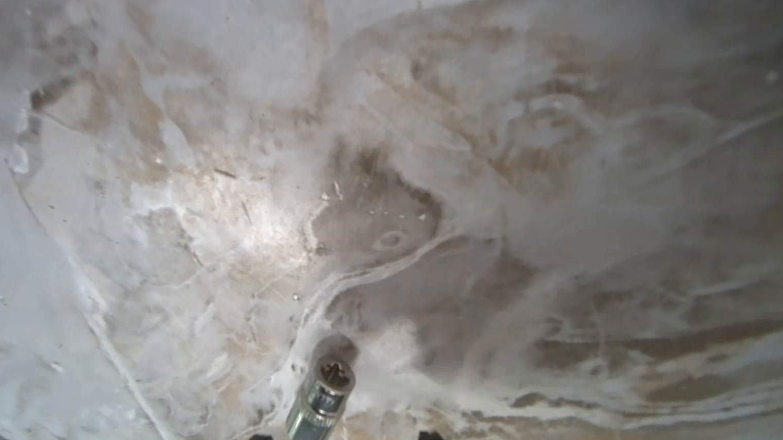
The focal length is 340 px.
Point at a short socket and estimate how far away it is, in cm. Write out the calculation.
Pixel: (328, 383)
Edge pixels: (298, 390), (342, 412)
Size in the image = √((342 - 298)² + (412 - 390)²) = 49 px
Real size ≈ 1.5 cm
Depth = focal length × real size / size in the image = 340 × 1.5 / 49 = 10.4 cm
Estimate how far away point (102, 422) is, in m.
0.147
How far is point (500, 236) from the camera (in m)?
0.092
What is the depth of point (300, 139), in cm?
9.0
